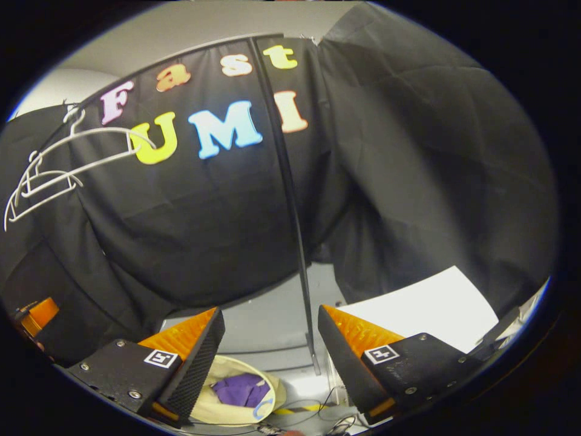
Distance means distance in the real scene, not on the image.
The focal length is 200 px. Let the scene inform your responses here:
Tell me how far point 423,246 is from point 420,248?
16 millimetres

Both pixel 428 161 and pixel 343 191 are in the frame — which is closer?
pixel 428 161

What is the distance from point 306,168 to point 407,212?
552mm

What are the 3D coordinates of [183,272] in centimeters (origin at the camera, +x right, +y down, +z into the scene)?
(-53.5, 31.3, 83.8)

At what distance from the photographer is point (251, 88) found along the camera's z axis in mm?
734

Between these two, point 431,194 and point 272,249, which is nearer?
point 431,194

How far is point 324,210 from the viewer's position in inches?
42.77

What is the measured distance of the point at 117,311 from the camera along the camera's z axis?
53.3 centimetres

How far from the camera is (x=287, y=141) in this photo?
871 millimetres

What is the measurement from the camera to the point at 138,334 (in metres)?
0.592

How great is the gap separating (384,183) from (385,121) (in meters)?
0.263

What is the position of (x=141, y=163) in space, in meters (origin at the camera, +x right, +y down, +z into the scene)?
(-0.688, -0.301, 0.681)

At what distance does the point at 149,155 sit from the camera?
705 mm

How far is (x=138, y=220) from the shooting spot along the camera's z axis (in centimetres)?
70.7

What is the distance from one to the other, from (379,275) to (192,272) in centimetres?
92.1

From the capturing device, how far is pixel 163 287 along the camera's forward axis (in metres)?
0.801

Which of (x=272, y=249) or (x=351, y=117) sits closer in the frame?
(x=351, y=117)

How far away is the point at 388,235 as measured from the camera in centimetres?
66.3

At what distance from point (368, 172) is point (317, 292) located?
75.3cm

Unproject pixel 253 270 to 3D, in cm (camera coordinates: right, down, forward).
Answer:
(-20.0, 33.5, 102.6)

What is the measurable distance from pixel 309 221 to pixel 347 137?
1.842ft
